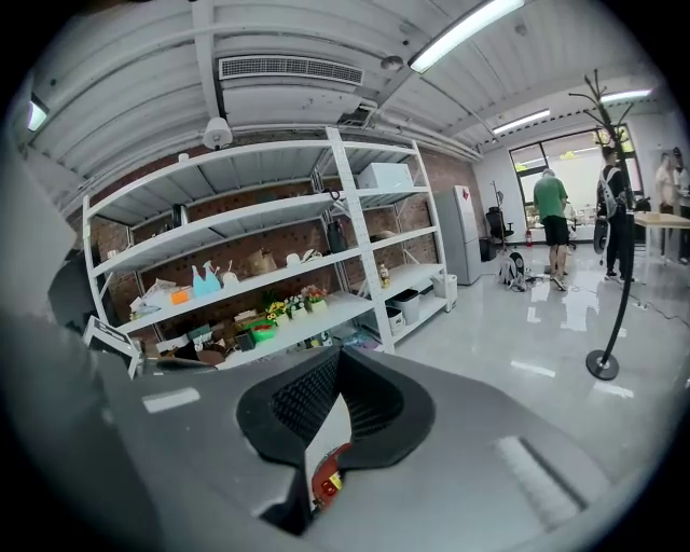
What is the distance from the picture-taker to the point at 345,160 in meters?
1.033

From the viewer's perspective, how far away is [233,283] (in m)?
0.856

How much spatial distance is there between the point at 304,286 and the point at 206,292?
910 millimetres

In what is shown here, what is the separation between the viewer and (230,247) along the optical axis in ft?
4.219

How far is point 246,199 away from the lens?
1.310m

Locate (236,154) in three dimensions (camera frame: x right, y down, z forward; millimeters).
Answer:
(-654, -726, 738)

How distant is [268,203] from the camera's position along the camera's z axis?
83.7cm

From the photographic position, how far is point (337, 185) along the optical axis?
1683 mm

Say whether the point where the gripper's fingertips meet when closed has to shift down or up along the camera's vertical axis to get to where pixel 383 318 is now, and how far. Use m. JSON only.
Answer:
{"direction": "down", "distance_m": 0.286}

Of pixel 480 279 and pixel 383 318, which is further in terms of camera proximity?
pixel 480 279

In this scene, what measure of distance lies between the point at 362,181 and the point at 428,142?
7.124 ft

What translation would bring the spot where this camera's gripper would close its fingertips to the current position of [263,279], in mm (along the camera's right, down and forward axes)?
(-453, -29, 753)

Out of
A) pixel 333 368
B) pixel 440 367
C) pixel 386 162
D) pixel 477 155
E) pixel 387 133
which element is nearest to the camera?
pixel 333 368

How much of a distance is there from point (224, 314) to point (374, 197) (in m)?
1.761

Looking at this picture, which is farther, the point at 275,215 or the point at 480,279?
the point at 480,279

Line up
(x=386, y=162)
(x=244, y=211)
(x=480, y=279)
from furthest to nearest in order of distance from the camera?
(x=480, y=279) > (x=386, y=162) > (x=244, y=211)

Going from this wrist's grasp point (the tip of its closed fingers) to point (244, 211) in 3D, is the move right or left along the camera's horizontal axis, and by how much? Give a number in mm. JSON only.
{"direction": "left", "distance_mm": 551}

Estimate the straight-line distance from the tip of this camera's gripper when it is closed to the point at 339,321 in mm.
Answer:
1017

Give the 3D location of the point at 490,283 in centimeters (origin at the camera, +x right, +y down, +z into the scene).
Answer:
(216.7, 11.3, 197.8)

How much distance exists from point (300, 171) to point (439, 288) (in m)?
1.931

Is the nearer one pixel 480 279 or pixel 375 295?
pixel 375 295

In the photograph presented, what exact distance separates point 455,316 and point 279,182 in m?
2.297

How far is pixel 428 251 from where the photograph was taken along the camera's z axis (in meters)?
2.466

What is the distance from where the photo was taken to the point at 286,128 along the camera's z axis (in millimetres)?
1319

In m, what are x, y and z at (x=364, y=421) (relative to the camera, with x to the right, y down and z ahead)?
(0.012, 0.088, 0.079)

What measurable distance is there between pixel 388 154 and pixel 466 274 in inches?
77.48

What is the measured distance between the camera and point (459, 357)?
1057 mm
